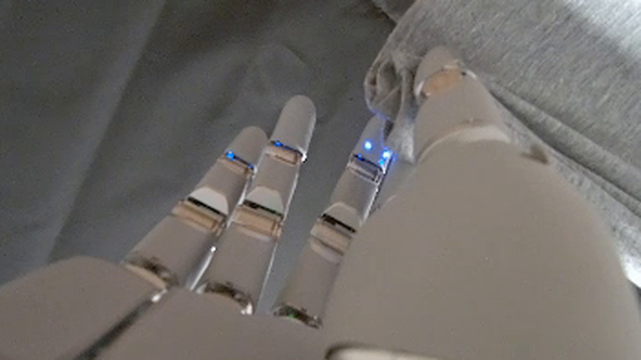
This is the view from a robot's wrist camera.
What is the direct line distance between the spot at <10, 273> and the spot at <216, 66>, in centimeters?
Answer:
30.4 cm.
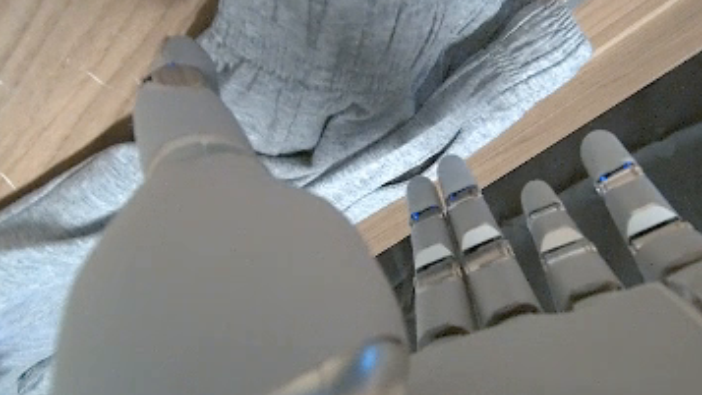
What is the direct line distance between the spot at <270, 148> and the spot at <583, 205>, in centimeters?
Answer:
41.6 cm.
